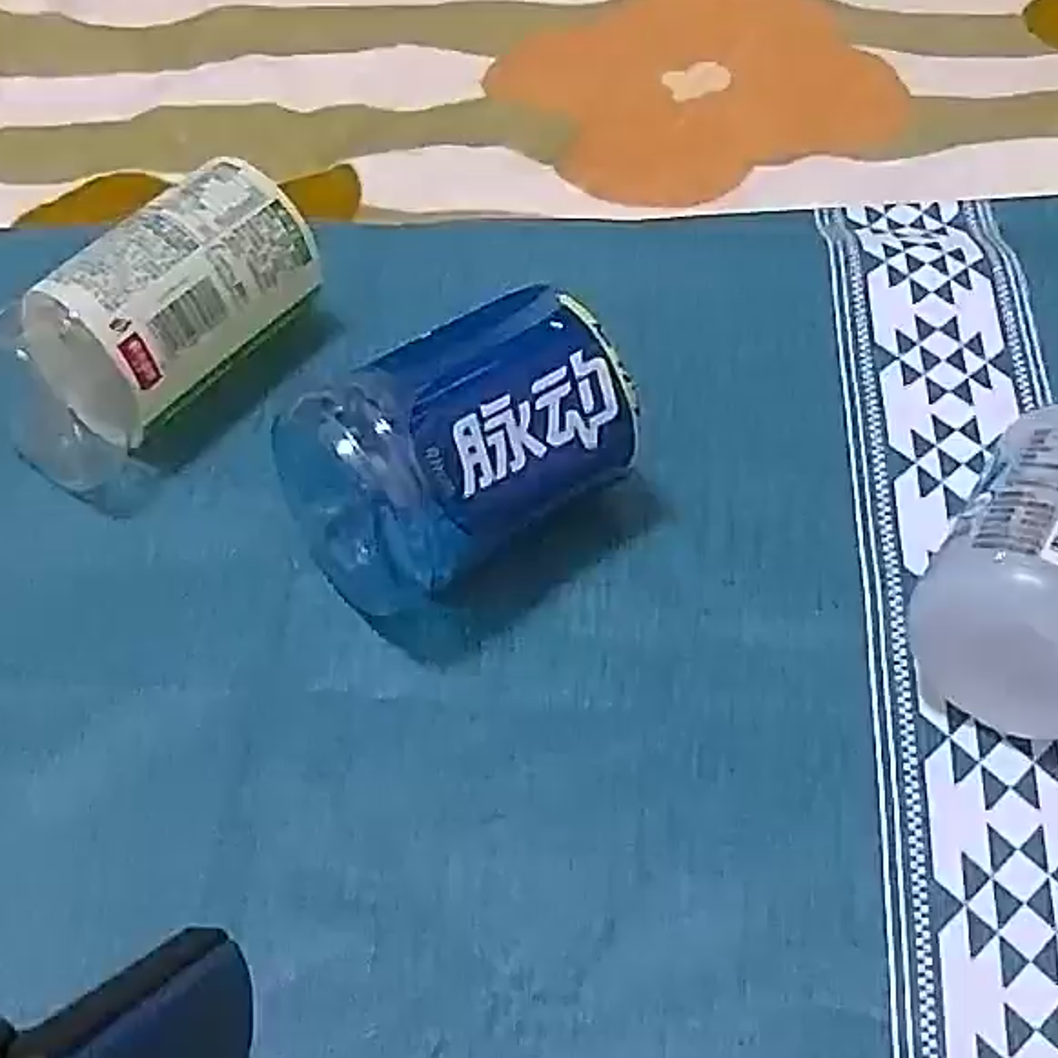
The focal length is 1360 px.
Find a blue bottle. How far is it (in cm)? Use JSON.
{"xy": [428, 457], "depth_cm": 33.7}
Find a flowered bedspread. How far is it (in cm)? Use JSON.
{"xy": [610, 6], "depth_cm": 93.1}
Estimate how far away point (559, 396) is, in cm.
35.6
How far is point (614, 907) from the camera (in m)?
0.327
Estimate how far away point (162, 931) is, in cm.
32.0
